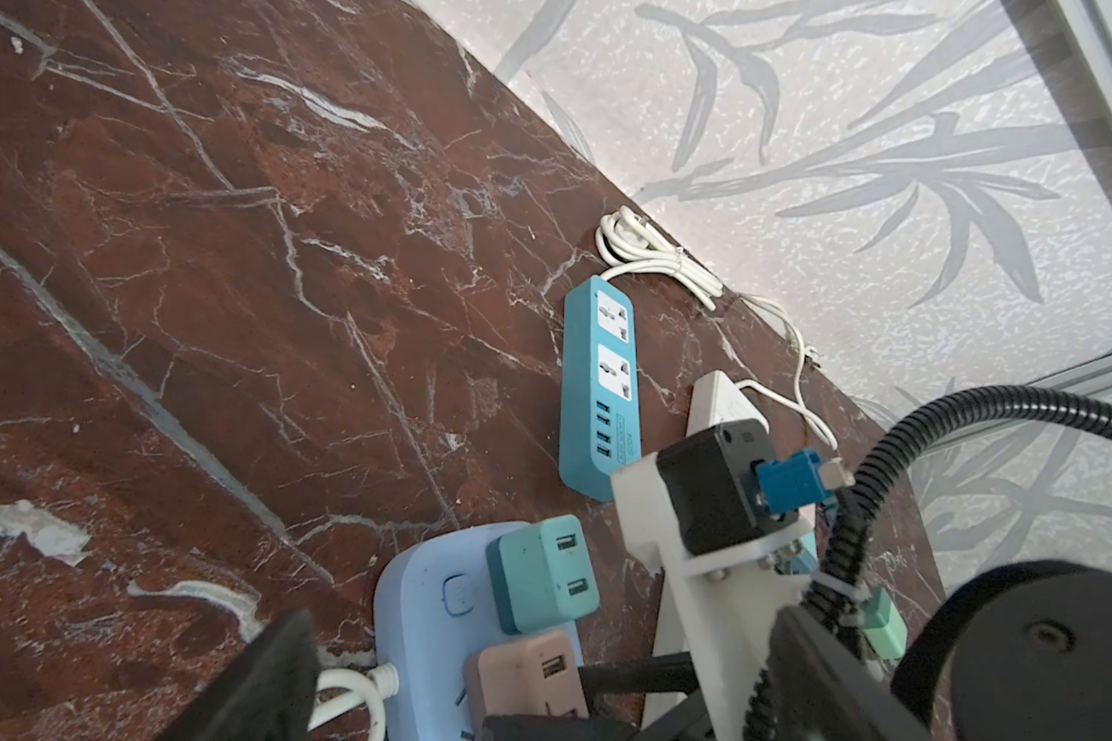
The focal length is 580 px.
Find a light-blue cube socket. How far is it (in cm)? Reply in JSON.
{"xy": [543, 579], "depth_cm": 25.3}
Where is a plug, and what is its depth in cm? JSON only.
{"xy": [521, 674], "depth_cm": 22.5}
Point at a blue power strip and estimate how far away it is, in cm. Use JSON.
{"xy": [600, 443], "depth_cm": 37.9}
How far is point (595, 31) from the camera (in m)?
0.565
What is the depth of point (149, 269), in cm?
26.9
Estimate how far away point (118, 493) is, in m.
0.224
